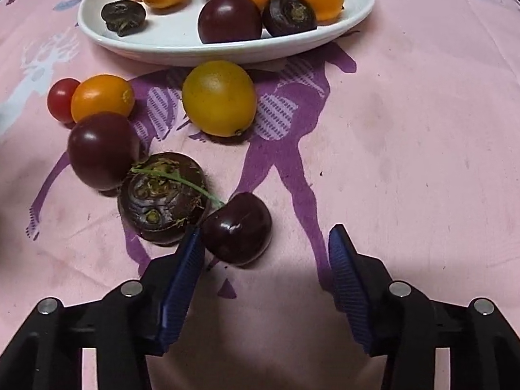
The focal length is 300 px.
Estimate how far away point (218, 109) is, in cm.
13.8
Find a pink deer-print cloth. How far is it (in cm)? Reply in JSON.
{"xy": [435, 117], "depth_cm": 16.3}
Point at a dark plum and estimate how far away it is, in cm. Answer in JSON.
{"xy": [102, 149], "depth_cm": 11.9}
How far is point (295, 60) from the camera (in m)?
0.19
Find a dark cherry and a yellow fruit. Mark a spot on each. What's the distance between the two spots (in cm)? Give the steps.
Dark cherry: pixel (237, 236), depth ~ 10.6 cm
Yellow fruit: pixel (219, 98), depth ~ 13.7 cm
Difference across the image ~ 5.8 cm
Depth difference = 13.7 - 10.6 = 3.1 cm
Straight-line distance = sqrt(difference across the image**2 + depth difference**2) = sqrt(5.8**2 + 3.1**2) = 6.6 cm
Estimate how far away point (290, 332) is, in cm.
10.2
